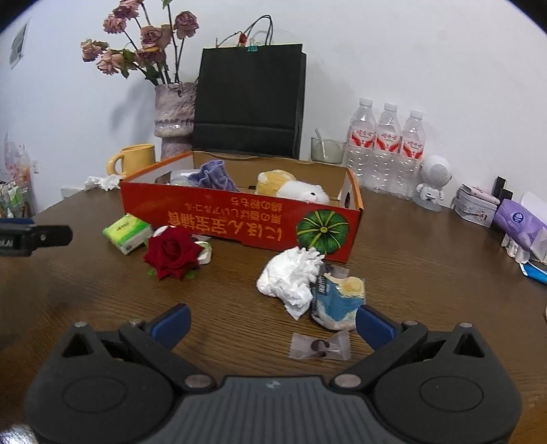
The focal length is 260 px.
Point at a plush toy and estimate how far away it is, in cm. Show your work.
Pixel: (278, 182)
Edges: (258, 180), (322, 190)
Span in pixels = sqrt((322 - 258)^2 + (190 - 180)^2) = 65 px
Actual span ≈ 10.5 cm
Depth = focal length * actual span / span in pixels = 260 * 10.5 / 65 = 42.0 cm
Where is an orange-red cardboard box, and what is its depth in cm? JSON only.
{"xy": [278, 224], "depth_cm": 29.4}
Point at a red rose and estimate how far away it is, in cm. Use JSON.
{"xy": [173, 253], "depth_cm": 24.6}
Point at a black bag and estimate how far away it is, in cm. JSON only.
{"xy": [249, 100], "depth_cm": 50.7}
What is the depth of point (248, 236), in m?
0.31
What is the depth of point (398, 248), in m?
0.35
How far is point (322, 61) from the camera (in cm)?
51.0
